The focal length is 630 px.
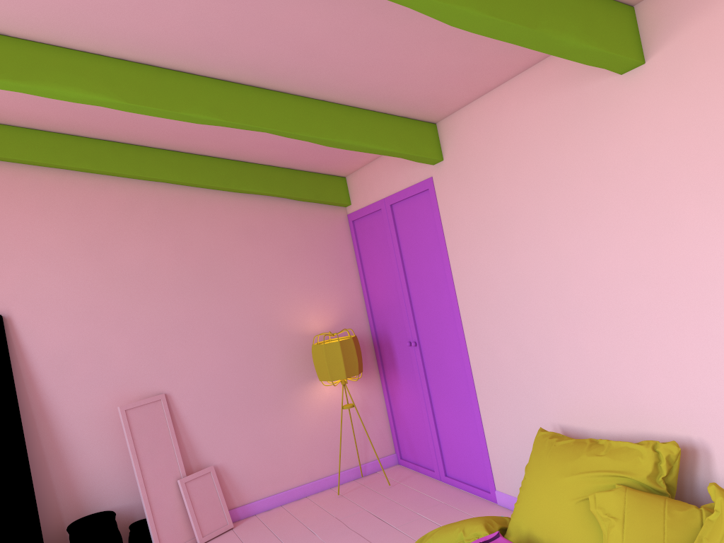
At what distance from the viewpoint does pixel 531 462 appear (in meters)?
3.69

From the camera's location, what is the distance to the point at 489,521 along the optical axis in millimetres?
3719

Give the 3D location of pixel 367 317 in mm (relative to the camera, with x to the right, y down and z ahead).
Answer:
(54, 395, 6342)

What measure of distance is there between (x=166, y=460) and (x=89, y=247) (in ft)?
6.33

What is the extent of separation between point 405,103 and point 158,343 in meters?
2.99

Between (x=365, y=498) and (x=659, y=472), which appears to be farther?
(x=365, y=498)

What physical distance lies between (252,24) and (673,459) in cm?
306

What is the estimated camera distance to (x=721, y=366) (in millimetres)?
2926

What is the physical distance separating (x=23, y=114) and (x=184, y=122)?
122 centimetres

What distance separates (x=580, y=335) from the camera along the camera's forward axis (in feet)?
12.2

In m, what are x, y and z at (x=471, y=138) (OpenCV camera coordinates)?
(0.75, -0.96, 4.30)

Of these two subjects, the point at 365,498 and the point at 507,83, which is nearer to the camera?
the point at 507,83

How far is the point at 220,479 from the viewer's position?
18.4ft

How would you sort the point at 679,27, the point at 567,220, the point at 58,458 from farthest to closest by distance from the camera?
1. the point at 58,458
2. the point at 567,220
3. the point at 679,27

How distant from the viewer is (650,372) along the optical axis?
330 cm

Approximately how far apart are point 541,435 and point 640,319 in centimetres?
100

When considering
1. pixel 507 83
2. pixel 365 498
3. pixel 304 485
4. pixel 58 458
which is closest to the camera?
pixel 507 83

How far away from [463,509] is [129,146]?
408 cm

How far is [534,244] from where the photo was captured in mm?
3926

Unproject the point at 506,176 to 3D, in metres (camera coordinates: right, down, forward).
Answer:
(0.93, -0.66, 4.05)

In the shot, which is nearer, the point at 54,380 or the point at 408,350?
the point at 54,380

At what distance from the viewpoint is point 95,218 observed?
5.38 meters

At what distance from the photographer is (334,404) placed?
6.12 m
